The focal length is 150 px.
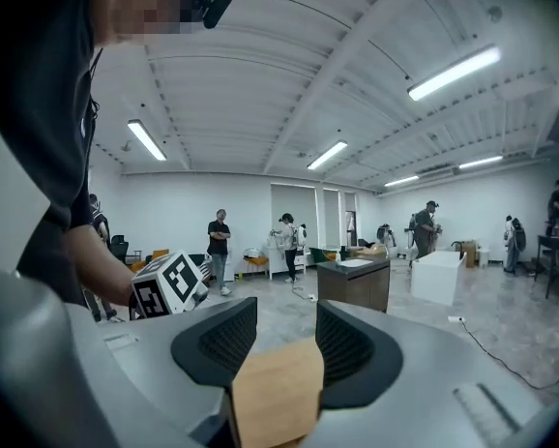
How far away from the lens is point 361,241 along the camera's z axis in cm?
439.8

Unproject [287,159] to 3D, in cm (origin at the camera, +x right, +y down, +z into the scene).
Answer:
(18.8, -158.5, 342.1)

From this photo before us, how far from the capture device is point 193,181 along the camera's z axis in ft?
11.147

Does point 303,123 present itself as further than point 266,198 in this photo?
No

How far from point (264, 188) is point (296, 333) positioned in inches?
136.05

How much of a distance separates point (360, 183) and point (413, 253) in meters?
3.061

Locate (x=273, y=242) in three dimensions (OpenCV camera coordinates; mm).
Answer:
(-158, 453, 3600)

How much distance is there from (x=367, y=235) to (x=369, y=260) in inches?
154.49

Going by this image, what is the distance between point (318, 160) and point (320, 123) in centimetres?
76.8

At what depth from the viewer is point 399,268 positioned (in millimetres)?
3138

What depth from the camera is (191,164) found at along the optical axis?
3216mm

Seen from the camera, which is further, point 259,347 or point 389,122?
point 389,122

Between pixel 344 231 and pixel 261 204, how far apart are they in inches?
118.96

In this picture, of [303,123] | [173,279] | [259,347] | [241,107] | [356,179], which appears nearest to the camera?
[173,279]

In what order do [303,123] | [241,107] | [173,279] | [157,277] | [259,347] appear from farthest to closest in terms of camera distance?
1. [303,123]
2. [241,107]
3. [259,347]
4. [173,279]
5. [157,277]

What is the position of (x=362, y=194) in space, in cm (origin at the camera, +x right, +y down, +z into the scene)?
(304.4, -109.5, 490.3)

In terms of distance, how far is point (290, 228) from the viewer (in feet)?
10.330

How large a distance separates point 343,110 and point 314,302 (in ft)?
9.713

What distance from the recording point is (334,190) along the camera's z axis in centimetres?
482.9

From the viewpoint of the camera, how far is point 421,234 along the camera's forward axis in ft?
7.531

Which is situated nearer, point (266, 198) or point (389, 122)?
point (389, 122)

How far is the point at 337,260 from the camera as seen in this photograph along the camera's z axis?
1.445m

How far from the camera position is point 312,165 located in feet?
10.011
